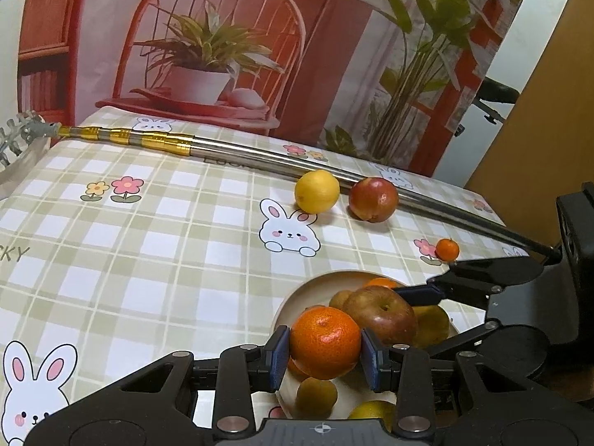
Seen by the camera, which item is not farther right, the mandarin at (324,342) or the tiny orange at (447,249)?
the mandarin
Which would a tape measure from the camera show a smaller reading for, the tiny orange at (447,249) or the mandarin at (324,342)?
the mandarin
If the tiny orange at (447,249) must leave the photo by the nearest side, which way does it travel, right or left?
right
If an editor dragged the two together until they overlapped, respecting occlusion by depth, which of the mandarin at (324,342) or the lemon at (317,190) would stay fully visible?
the mandarin
